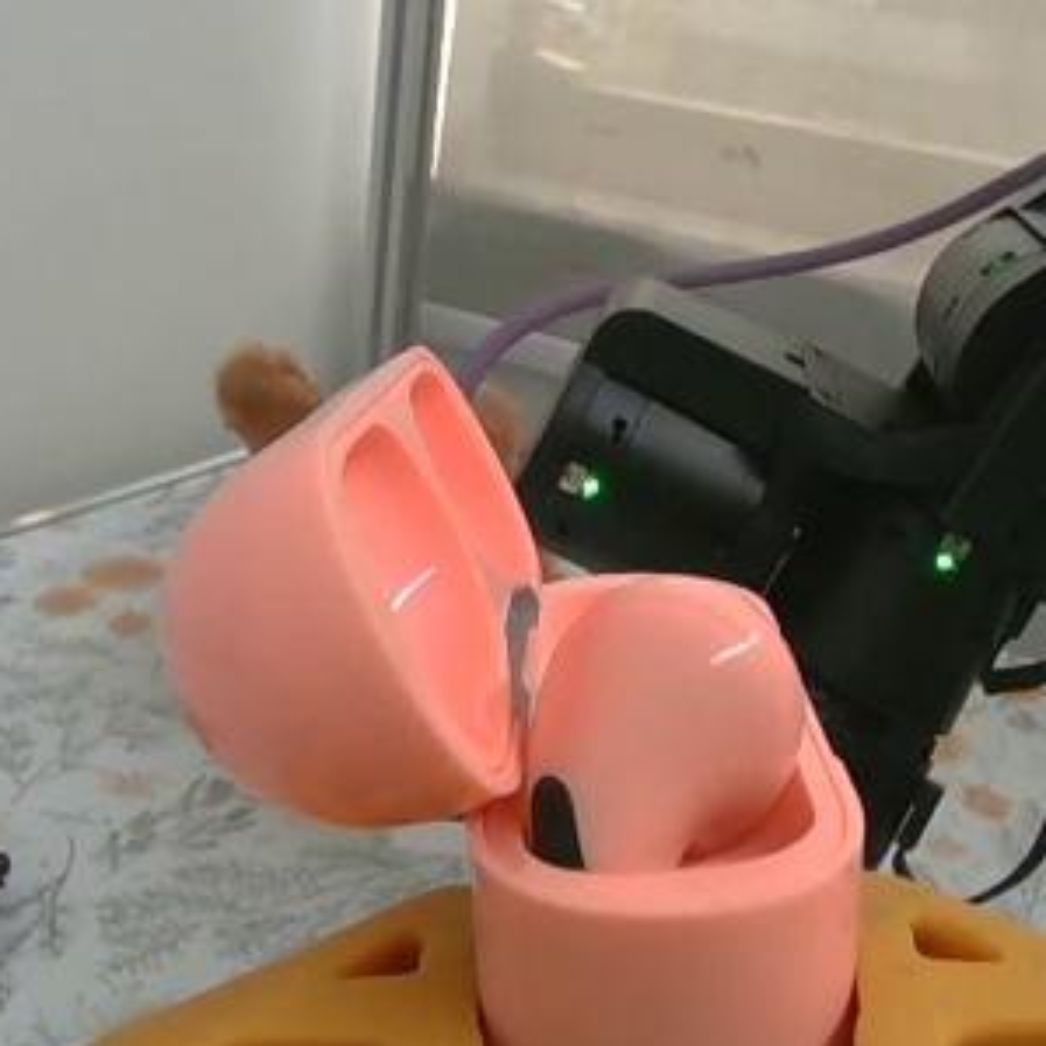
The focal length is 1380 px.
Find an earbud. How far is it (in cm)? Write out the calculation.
Location: (666, 718)
Opposite edges: (529, 725), (802, 725)
Apparent size = 802 - 529 = 273 px
True size: about 1.4 cm
Distance from the camera = focal length * true size / apparent size = 1380 * 1.4 / 273 = 7.1 cm
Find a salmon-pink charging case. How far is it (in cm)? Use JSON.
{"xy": [666, 1009], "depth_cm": 6.5}
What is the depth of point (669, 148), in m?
0.915
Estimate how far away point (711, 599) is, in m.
0.074
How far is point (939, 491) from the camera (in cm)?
30.4
